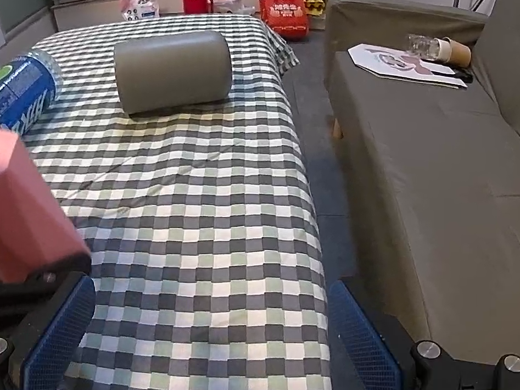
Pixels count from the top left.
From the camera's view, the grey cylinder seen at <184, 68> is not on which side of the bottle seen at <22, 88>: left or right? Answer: left
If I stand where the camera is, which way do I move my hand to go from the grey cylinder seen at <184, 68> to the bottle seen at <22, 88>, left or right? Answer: left
